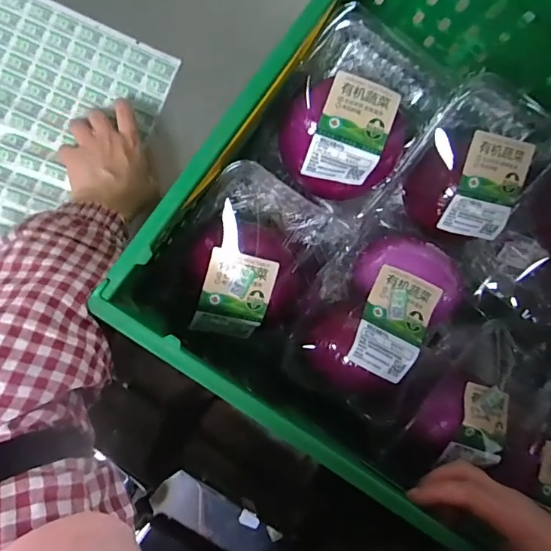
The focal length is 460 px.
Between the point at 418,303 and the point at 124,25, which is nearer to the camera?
the point at 418,303

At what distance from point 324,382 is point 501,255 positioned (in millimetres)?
248

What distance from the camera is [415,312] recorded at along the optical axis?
0.382 meters

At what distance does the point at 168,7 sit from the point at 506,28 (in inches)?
18.23

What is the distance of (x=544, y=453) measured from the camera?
1.362 feet

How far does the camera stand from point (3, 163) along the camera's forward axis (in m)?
0.493

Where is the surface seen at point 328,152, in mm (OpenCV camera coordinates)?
(42, -98, 365)

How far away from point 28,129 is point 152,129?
13.3 cm

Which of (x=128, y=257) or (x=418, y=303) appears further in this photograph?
(x=418, y=303)

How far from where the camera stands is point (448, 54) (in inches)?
18.81

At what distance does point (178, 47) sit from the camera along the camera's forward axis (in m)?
0.673

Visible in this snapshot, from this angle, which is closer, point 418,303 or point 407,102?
point 418,303

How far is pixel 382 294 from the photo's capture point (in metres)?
0.380

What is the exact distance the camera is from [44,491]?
21.8 cm

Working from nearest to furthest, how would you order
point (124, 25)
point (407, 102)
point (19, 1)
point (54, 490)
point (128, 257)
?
point (54, 490)
point (128, 257)
point (407, 102)
point (19, 1)
point (124, 25)

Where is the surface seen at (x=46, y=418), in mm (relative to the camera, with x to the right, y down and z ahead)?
(-124, 78, 247)

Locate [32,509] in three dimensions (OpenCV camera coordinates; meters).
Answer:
(-0.113, 0.109, 0.212)

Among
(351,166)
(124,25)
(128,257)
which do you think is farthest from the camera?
(124,25)

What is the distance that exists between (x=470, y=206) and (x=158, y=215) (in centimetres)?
26.5

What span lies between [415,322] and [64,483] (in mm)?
278

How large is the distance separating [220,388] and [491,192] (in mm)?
278

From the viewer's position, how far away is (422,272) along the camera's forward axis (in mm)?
390

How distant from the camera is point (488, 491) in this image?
33.0 centimetres
